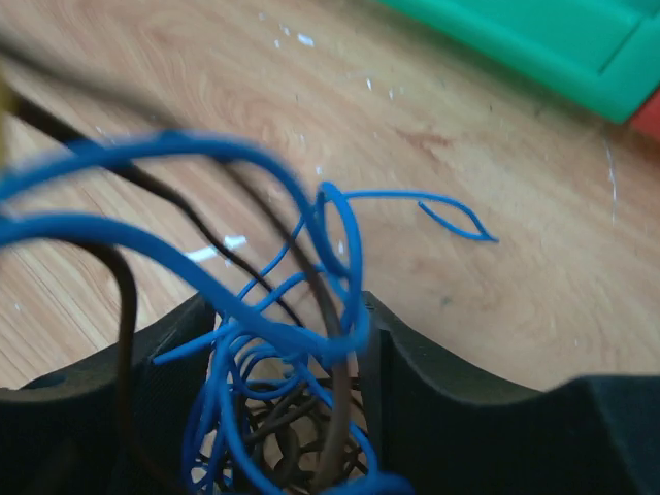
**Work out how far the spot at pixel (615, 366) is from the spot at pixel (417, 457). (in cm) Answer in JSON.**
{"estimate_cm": 12.2}

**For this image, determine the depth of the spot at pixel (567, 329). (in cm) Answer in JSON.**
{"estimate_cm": 16.0}

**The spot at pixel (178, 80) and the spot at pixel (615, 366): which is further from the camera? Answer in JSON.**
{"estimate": "spot at pixel (178, 80)"}

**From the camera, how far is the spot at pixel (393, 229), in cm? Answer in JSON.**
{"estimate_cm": 17.5}

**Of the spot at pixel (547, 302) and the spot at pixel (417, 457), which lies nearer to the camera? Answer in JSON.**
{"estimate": "spot at pixel (417, 457)"}

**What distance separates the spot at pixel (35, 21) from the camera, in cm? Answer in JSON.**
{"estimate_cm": 22.2}

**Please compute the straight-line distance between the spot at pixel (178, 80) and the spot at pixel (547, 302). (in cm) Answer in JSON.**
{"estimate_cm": 18.3}

